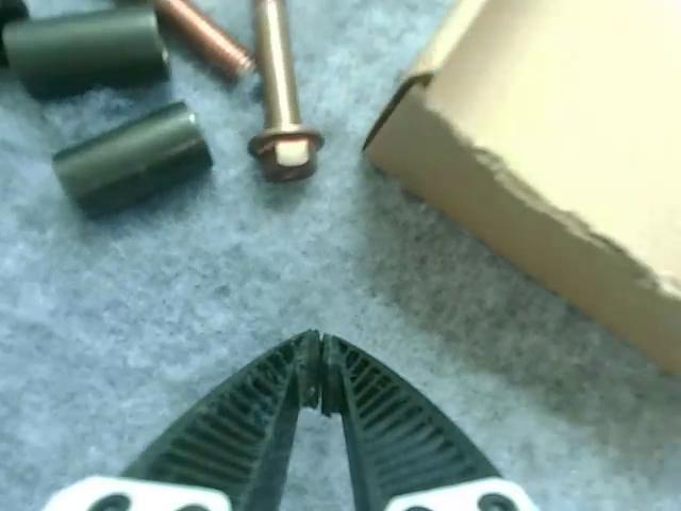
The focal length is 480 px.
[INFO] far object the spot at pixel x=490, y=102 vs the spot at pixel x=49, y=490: spot at pixel x=490, y=102
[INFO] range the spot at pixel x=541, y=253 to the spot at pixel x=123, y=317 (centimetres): 11.1
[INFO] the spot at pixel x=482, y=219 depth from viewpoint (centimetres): 12.8
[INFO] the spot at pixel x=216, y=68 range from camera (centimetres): 13.4
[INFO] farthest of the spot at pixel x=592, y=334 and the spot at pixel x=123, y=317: spot at pixel x=592, y=334
